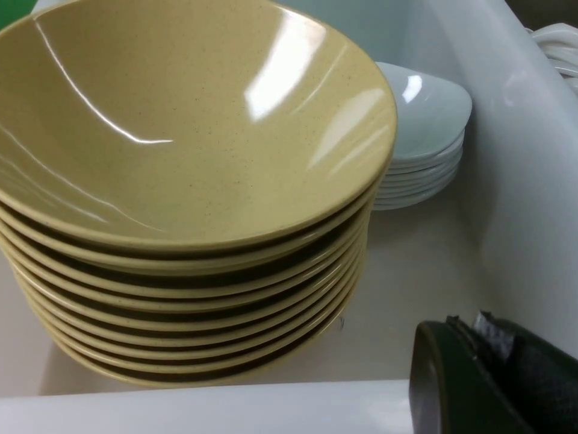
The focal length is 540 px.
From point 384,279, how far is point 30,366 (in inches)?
10.77

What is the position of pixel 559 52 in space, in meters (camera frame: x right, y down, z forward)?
(0.267, -0.163, 0.560)

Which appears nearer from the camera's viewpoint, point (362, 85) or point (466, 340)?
point (466, 340)

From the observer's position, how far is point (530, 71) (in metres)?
0.39

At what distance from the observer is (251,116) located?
35.8 centimetres

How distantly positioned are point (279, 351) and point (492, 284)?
216 mm

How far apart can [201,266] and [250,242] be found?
2.2cm

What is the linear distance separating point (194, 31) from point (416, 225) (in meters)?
0.25

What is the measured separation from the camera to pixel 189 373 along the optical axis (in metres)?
0.27

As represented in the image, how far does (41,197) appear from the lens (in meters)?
0.28

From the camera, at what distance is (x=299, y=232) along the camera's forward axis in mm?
231

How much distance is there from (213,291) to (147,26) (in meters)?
0.20

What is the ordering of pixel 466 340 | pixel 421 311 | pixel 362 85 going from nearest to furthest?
1. pixel 466 340
2. pixel 362 85
3. pixel 421 311

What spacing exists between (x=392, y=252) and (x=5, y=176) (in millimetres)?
311

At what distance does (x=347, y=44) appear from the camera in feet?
1.08

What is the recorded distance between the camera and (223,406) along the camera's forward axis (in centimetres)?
21.8

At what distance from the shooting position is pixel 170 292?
230 mm

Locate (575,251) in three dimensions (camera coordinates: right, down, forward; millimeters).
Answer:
(167, 20, 330)

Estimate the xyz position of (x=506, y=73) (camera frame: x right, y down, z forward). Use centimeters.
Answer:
(16.0, -10.6, 41.6)

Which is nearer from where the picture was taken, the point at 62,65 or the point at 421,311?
the point at 62,65

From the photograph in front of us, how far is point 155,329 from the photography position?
0.24m

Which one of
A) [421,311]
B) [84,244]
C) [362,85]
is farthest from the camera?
[421,311]
